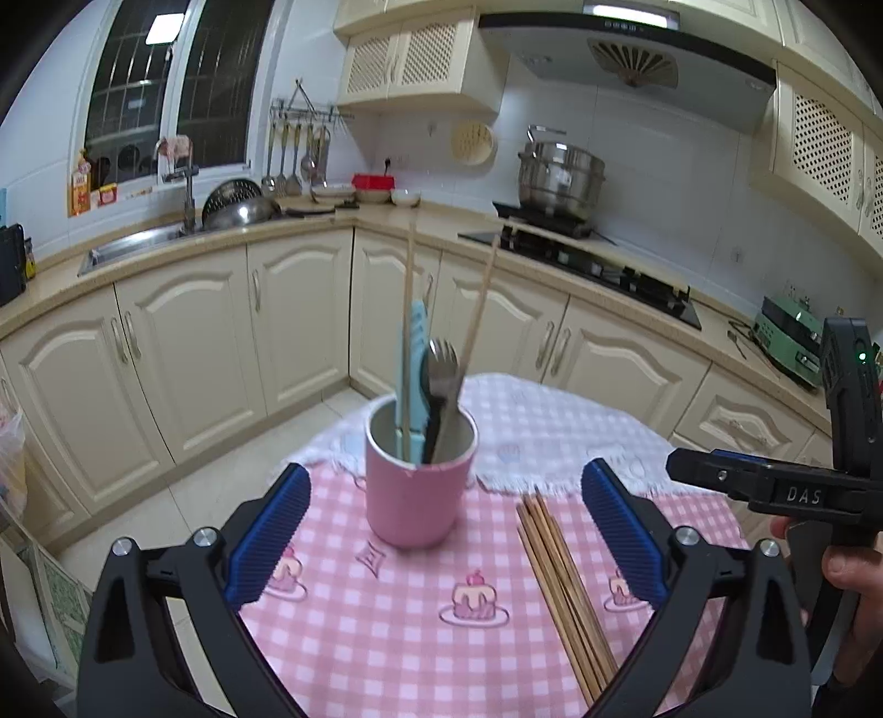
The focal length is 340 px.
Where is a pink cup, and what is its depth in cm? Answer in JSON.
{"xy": [412, 502], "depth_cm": 22.0}
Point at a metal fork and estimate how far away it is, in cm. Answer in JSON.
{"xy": [440, 360], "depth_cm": 26.3}
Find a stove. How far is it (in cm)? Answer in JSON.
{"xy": [621, 278], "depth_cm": 91.7}
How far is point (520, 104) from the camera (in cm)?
111.0
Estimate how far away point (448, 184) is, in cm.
146.7
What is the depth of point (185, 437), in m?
0.886
